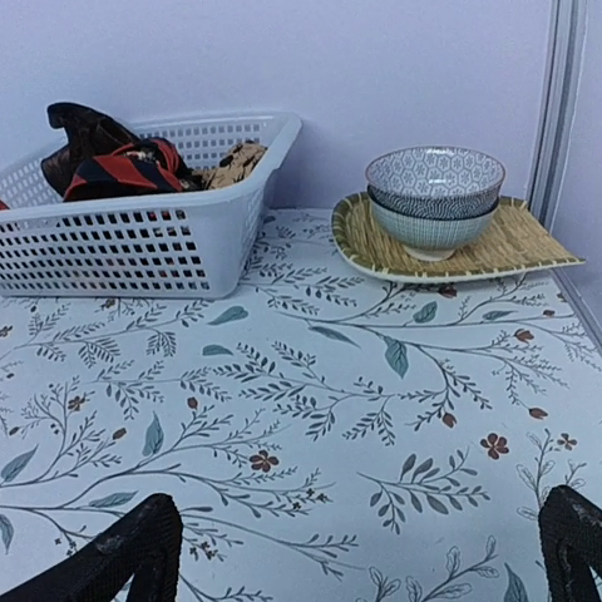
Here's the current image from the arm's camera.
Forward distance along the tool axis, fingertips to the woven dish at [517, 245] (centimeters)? ~29.4cm.
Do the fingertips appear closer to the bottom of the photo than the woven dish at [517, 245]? Yes.
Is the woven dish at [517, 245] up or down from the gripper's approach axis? Down.
